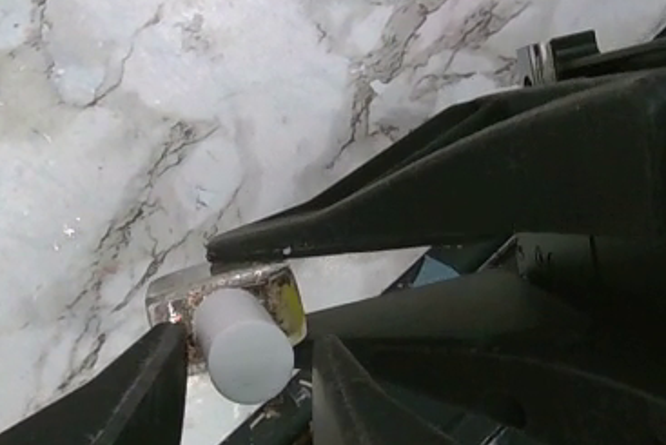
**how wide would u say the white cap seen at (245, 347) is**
0.5 in

